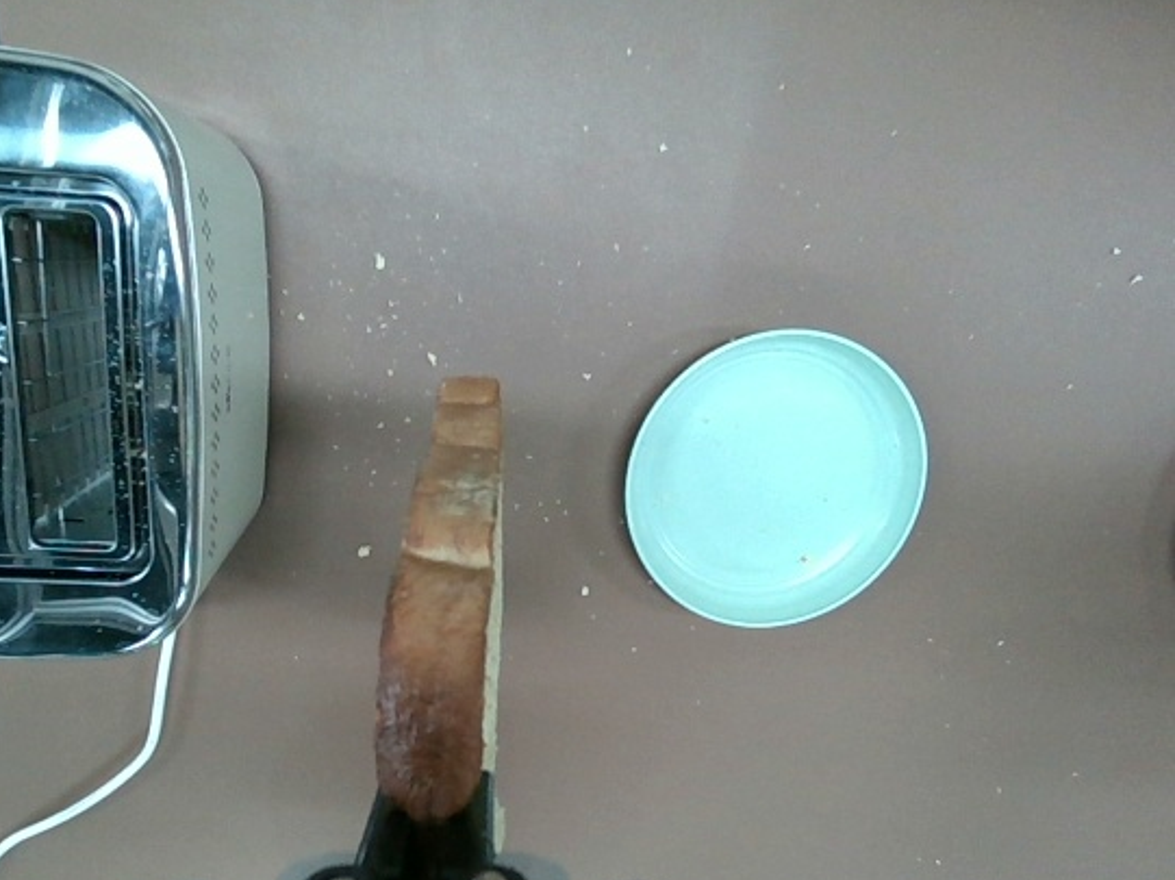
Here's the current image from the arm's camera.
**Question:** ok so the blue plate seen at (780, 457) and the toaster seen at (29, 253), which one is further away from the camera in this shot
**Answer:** The blue plate.

